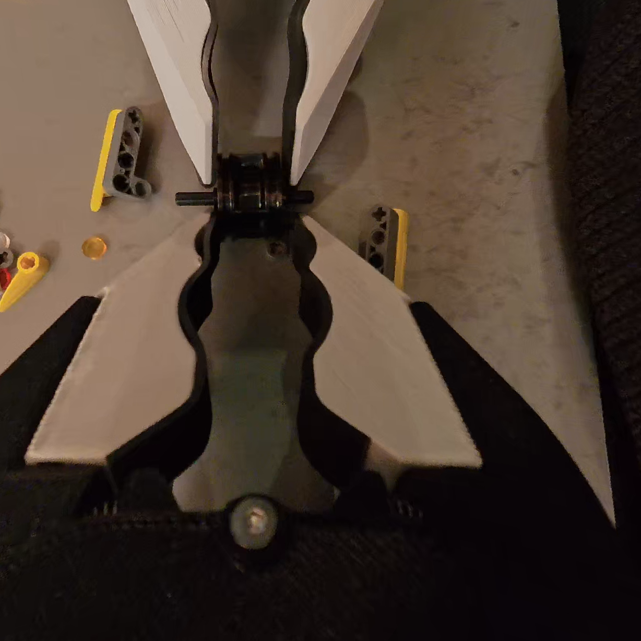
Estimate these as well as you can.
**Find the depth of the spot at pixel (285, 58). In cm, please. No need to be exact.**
Depth: 16 centimetres.

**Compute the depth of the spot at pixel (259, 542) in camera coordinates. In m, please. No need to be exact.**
0.06 metres or so.

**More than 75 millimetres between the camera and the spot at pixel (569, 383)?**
yes

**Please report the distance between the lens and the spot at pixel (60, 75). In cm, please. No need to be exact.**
It's roughly 14 centimetres from the lens.

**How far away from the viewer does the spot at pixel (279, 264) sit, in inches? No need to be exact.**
Looks like 6 inches.

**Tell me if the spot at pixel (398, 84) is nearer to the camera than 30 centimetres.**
yes

